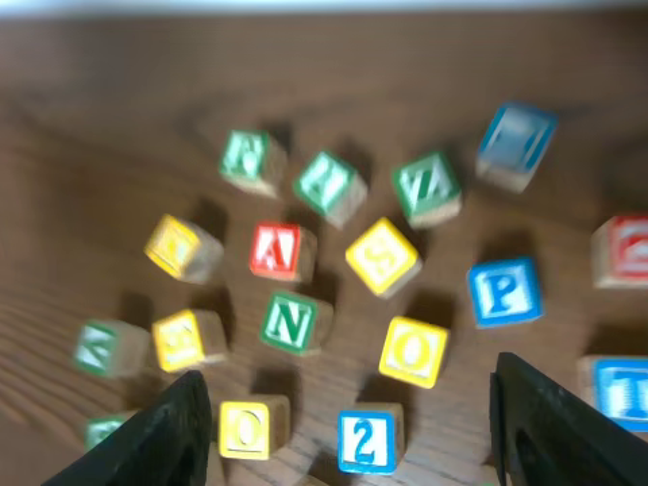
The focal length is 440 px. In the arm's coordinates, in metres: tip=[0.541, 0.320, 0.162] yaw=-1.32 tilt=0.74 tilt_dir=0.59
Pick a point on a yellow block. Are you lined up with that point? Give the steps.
Yellow block: pixel (411, 363)
Going straight down, the gripper lands at: (419, 377)
Offset right in the image ≈ -0.003 m
Offset up in the image ≈ 0.007 m
Image right, in the arm's axes = (cos(yaw), sin(yaw)) = (cos(-1.32), sin(-1.32)) = (0.248, -0.969)
Image up, in the arm's axes = (-sin(yaw), cos(yaw)) = (0.969, 0.248)
Move = offset right × image right + offset up × image up = -0.003 × (0.248, -0.969) + 0.007 × (0.969, 0.248) = (0.006, 0.005) m
Goal = tip + move = (0.541, 0.320) + (0.006, 0.005) = (0.547, 0.325) m
Distance to move = √(0.006² + 0.005²) = 0.008 m
Lined up (within 0.02 m)? 0.008 < 0.02, so yes
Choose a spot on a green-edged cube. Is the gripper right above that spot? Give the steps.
Green-edged cube: pixel (425, 181)
Going straight down, the gripper lands at: (419, 377)
Offset right in the image ≈ 0.009 m
Offset up in the image ≈ 0.104 m
Image right, in the arm's axes = (cos(yaw), sin(yaw)) = (cos(-1.32), sin(-1.32)) = (0.248, -0.969)
Image up, in the arm's axes = (-sin(yaw), cos(yaw)) = (0.969, 0.248)
Move = offset right × image right + offset up × image up = 0.009 × (0.248, -0.969) + 0.104 × (0.969, 0.248) = (0.103, 0.017) m
Goal = tip + move = (0.541, 0.320) + (0.103, 0.017) = (0.644, 0.337) m
Distance to move = √(0.103² + 0.017²) = 0.104 m
Lined up (within 0.02 m)? 0.104 ≥ 0.02, so no
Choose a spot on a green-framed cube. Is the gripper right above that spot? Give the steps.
Green-framed cube: pixel (299, 316)
Going straight down, the gripper lands at: (419, 377)
Offset right in the image ≈ -0.066 m
Offset up in the image ≈ 0.032 m
Image right, in the arm's axes = (cos(yaw), sin(yaw)) = (cos(-1.32), sin(-1.32)) = (0.248, -0.969)
Image up, in the arm's axes = (-sin(yaw), cos(yaw)) = (0.969, 0.248)
Move = offset right × image right + offset up × image up = -0.066 × (0.248, -0.969) + 0.032 × (0.969, 0.248) = (0.015, 0.072) m
Goal = tip + move = (0.541, 0.320) + (0.015, 0.072) = (0.556, 0.392) m
Distance to move = √(0.015² + 0.072²) = 0.074 m
Lined up (within 0.02 m)? 0.074 ≥ 0.02, so no
